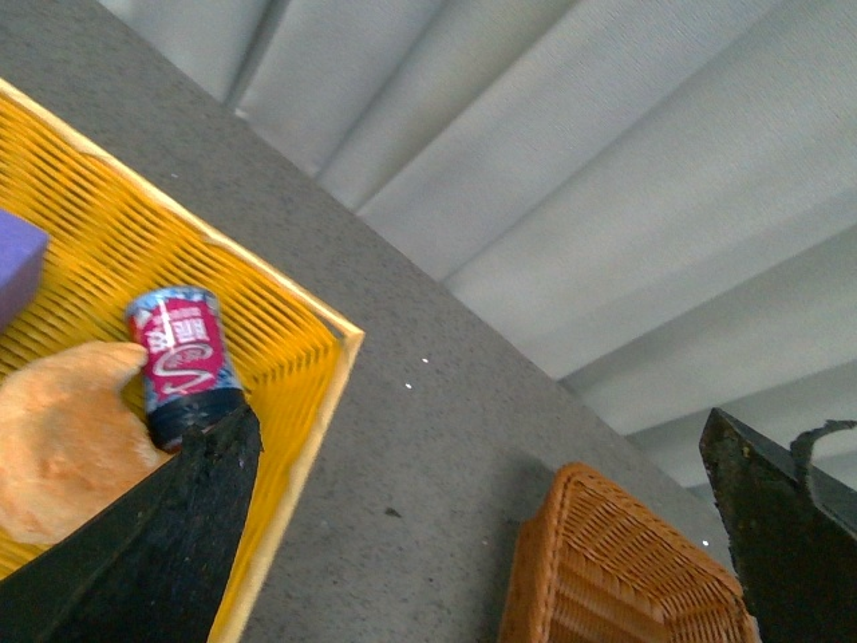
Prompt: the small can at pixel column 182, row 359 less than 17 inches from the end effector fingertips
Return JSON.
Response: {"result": true}

